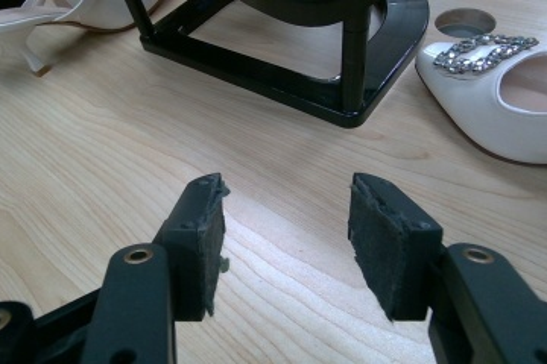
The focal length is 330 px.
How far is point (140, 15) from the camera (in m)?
0.340
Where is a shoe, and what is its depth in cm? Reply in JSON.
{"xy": [535, 82], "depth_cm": 22.3}
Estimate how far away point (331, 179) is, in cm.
23.0
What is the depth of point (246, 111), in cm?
28.4
